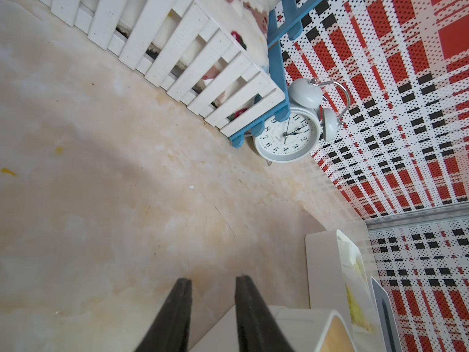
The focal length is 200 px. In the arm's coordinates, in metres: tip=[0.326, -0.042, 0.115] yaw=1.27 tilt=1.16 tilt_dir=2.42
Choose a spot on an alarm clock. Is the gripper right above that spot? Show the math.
Alarm clock: at (288, 139)
Spot straight below the gripper: (122, 293)
Error right in the picture ~ 0.203 m
Error up in the picture ~ 0.213 m
Picture right, in the arm's axes = (cos(yaw), sin(yaw)) = (cos(1.27), sin(1.27)) = (0.296, 0.955)
Picture up, in the arm's axes = (-sin(yaw), cos(yaw)) = (-0.955, 0.296)
Move = error right * picture right + error up * picture up = 0.203 * (0.296, 0.955) + 0.213 * (-0.955, 0.296) = (-0.143, 0.257) m
New position = tip + move = (0.326, -0.042) + (-0.143, 0.257) = (0.183, 0.215) m
Distance to move = sqrt((-0.143)**2 + 0.257**2) = 0.294 m
Lined up (within 0.02 m)? 0.294 >= 0.02, so no
